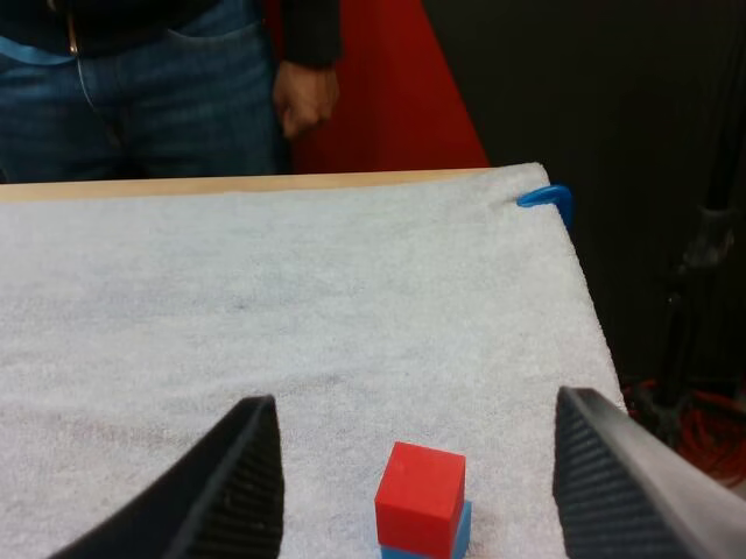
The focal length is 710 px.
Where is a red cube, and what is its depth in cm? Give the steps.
Pixel: (421, 492)
Edge pixels: (378, 491), (461, 510)
Apparent span = sqrt((461 - 378)**2 + (510 - 491)**2) = 85 px
True span ~ 4.3 cm
Distance from the camera = focal length * true span / apparent span = 710 * 4.3 / 85 = 35.9 cm
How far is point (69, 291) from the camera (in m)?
0.637
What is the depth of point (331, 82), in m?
0.835
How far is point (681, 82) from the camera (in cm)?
98.4
